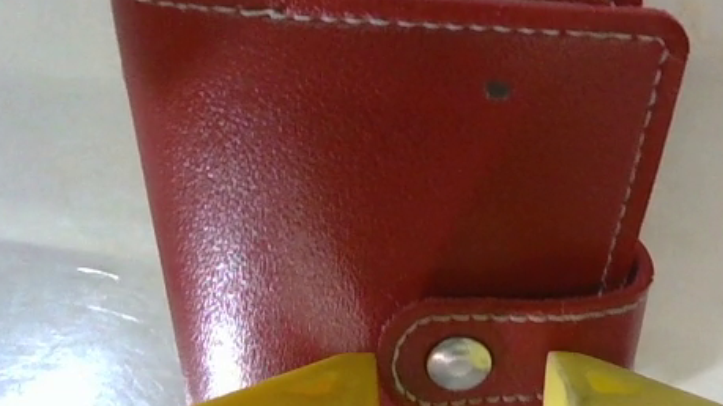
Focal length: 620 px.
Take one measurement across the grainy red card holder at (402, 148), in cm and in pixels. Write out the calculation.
Real span ≈ 7.5 cm
Opposite edges: (155, 228), (647, 257)
Span in the image = sqrt((647 - 155)^2 + (257 - 228)^2) = 493 px
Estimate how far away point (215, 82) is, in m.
0.077
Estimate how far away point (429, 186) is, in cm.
8.3
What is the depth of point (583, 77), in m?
0.077
